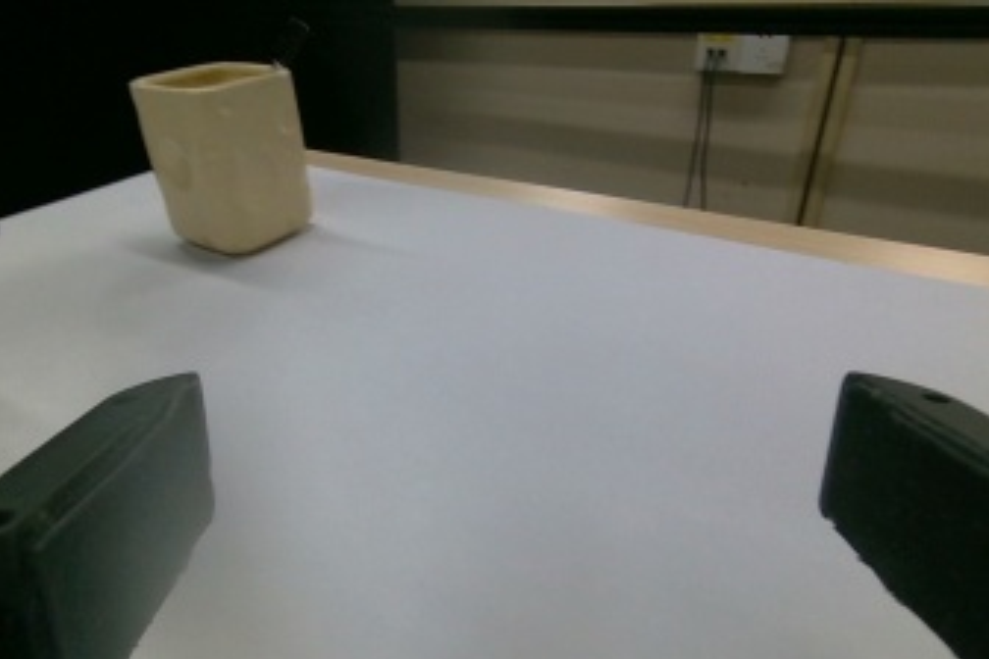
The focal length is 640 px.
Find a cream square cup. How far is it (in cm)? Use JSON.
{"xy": [219, 110], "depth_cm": 37.8}
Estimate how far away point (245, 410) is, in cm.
28.5
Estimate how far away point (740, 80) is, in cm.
130.5
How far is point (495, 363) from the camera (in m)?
0.305
